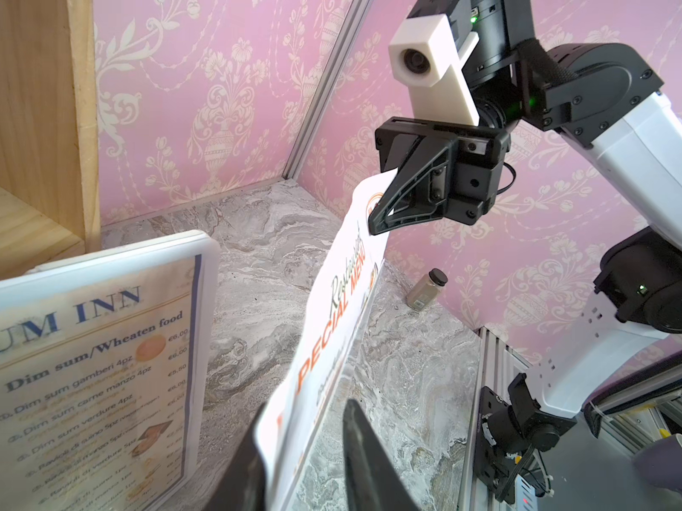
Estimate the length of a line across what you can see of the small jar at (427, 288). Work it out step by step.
True span ≈ 11.4 cm
Endpoints: (411, 307), (442, 272)
Span in pixels = √((442 − 411)² + (307 − 272)²) = 47 px
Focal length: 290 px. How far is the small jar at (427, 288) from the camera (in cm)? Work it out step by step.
Depth = focal length × true span / span in pixels = 290 × 11.4 / 47 = 70.3 cm
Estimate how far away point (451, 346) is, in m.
0.69
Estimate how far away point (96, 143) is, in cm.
19.8
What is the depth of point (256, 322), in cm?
51.2
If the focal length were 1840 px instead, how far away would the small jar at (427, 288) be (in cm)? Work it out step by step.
Depth = focal length × true span / span in pixels = 1840 × 11.4 / 47 = 446.3 cm
